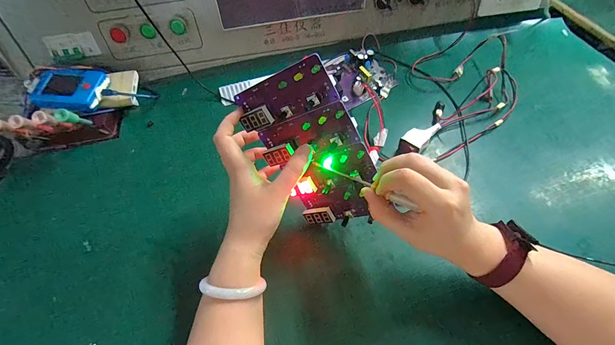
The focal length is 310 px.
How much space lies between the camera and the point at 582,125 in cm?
46.4

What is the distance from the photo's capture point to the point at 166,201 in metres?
0.450

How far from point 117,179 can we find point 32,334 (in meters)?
0.209

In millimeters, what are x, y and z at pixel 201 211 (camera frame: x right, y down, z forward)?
(-153, 57, 451)

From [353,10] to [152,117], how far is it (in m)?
0.403

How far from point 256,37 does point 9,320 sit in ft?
1.730

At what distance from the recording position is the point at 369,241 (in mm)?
386

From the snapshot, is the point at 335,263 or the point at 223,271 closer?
the point at 223,271

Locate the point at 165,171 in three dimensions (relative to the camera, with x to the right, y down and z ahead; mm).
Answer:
(-220, -1, 486)

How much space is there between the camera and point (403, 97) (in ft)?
1.770

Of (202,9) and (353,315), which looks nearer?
(353,315)

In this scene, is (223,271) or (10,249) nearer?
(223,271)

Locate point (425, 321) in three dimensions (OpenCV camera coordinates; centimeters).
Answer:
(13.2, 16.7, 35.1)

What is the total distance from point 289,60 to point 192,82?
0.186 meters

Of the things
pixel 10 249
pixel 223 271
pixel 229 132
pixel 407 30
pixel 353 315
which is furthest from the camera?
pixel 407 30

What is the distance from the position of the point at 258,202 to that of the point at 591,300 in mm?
316

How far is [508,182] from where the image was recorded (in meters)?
0.422

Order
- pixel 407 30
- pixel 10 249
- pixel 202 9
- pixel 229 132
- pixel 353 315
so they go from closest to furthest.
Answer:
pixel 229 132, pixel 353 315, pixel 10 249, pixel 202 9, pixel 407 30

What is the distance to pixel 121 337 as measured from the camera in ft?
1.132

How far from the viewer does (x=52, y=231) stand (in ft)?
1.375

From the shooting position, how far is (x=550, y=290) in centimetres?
30.0

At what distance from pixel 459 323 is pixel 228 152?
1.010ft

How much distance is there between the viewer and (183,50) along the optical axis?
0.561 m
